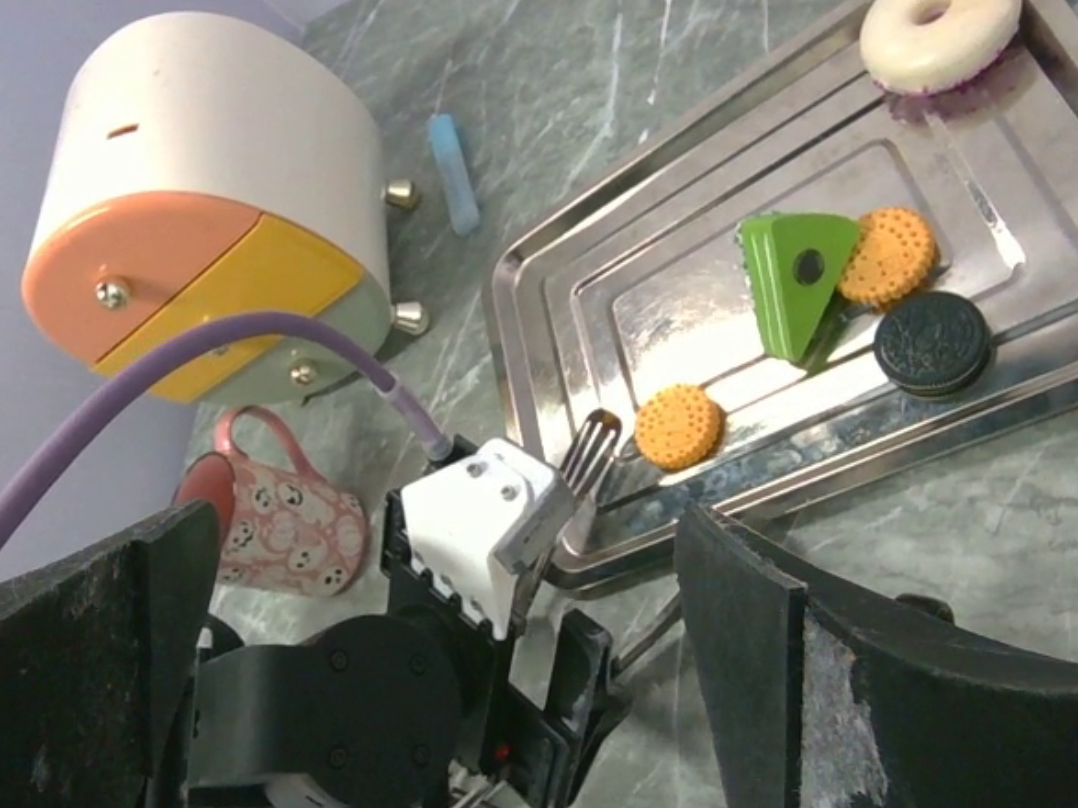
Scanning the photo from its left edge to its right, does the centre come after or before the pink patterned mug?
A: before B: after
B: after

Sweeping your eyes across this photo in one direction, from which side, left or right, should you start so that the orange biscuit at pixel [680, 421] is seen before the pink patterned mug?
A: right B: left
A: right

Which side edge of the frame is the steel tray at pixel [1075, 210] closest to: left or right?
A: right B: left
A: right

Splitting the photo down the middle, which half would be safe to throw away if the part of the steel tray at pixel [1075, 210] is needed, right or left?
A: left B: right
A: left

